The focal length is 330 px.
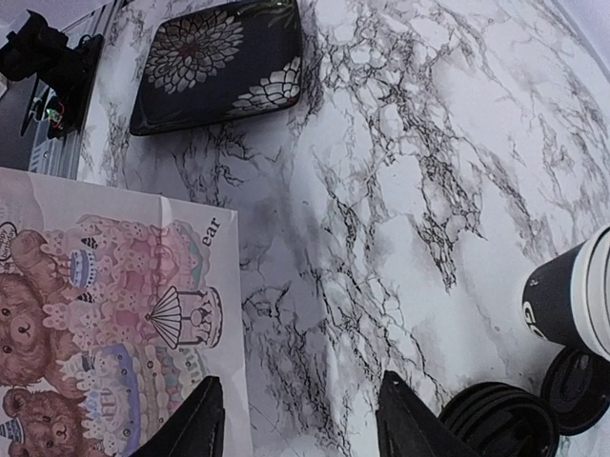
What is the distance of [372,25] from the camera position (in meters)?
0.332

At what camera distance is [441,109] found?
0.290 meters

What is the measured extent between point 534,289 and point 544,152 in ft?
0.498

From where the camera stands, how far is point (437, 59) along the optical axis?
1.005 ft

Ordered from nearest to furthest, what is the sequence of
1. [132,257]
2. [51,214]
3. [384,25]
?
[51,214]
[132,257]
[384,25]

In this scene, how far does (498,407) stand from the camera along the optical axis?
16.2cm

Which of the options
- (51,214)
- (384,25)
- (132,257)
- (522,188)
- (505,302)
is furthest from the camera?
(384,25)

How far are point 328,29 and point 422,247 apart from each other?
0.270 meters

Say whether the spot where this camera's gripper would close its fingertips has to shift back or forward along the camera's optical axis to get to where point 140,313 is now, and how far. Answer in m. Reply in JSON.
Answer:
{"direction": "forward", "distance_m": 0.047}

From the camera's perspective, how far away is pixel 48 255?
113 mm

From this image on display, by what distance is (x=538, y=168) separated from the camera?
10.15 inches

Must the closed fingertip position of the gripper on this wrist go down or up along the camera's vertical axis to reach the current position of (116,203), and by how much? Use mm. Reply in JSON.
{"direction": "up", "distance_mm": 63}

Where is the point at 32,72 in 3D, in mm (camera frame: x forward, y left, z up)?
(312, 359, 209)

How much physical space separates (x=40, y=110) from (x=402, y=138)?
558 millimetres

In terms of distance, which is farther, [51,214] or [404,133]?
[404,133]

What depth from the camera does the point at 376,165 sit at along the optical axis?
0.285 meters

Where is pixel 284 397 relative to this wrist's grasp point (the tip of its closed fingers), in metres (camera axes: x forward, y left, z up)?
(0.153, 0.012, -0.089)

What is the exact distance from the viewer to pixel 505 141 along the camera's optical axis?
0.887ft

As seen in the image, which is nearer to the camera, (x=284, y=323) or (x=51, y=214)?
(x=51, y=214)

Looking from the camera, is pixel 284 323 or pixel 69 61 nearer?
pixel 284 323

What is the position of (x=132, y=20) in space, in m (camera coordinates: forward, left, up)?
(0.425, 0.275, 0.343)

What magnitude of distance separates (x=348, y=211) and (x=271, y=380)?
6.17 inches

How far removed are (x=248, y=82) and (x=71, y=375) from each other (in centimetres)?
30.7

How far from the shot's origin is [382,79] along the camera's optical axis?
1.013 feet

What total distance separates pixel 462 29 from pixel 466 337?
344 millimetres

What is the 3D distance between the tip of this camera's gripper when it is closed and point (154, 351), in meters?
0.085

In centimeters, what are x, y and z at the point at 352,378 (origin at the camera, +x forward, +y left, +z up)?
(24.2, -4.4, -12.2)
